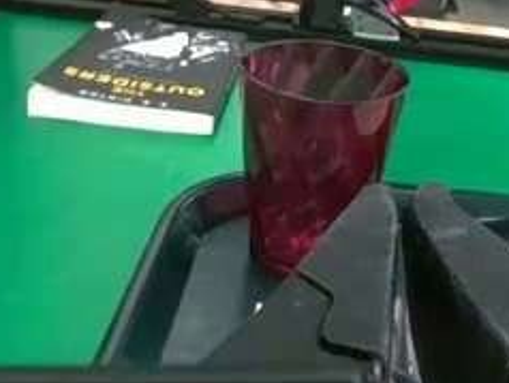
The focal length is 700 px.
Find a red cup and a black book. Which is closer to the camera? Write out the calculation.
Red cup: at (330, 73), depth ≈ 40.4 cm
Black book: at (144, 73), depth ≈ 59.7 cm
Depths: 40.4 < 59.7
Closer to the camera: red cup
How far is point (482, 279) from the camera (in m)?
0.07
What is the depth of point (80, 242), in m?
0.40
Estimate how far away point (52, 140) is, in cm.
50.4
